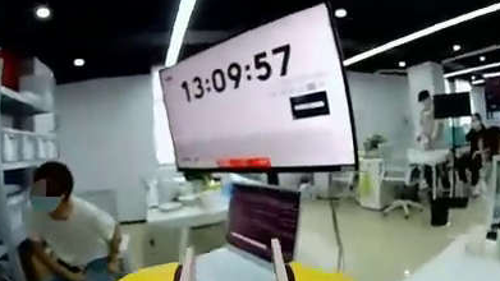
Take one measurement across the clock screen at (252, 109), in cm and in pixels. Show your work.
Real size ≈ 34.0 cm
Edges: (244, 32), (259, 169)
Size in the image = √((259 − 244)² + (169 − 32)²) = 138 px
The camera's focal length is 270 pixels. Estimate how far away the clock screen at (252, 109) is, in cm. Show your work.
Depth = focal length × real size ÷ size in the image = 270 × 34.0 ÷ 138 = 66.5 cm
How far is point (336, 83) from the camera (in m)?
0.50
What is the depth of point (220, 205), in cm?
195.9
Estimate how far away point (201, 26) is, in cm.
340.1
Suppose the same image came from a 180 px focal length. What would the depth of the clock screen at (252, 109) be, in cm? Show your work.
Depth = focal length × real size ÷ size in the image = 180 × 34.0 ÷ 138 = 44.3 cm
